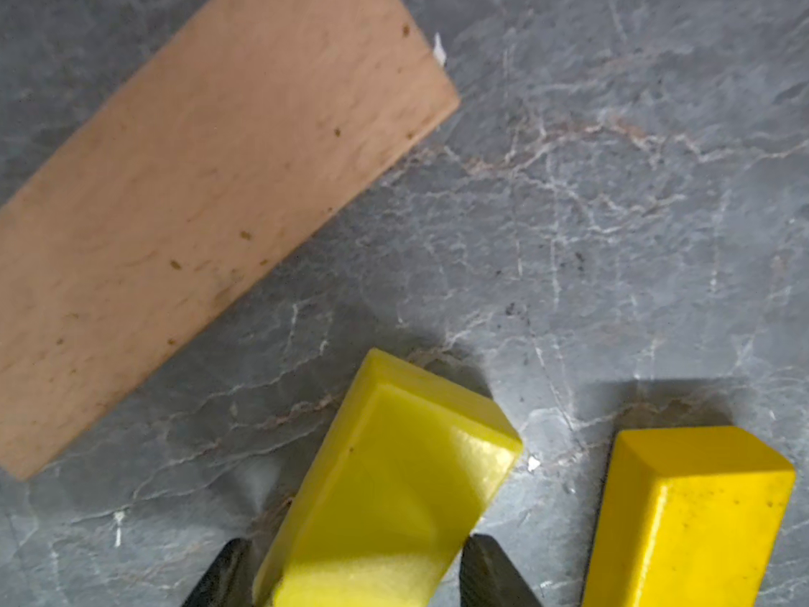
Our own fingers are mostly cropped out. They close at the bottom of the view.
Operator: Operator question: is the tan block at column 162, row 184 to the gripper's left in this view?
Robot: yes
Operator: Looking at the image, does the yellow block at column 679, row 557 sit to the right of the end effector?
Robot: yes
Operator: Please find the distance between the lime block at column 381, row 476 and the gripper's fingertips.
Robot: 2.7 centimetres in a straight line.
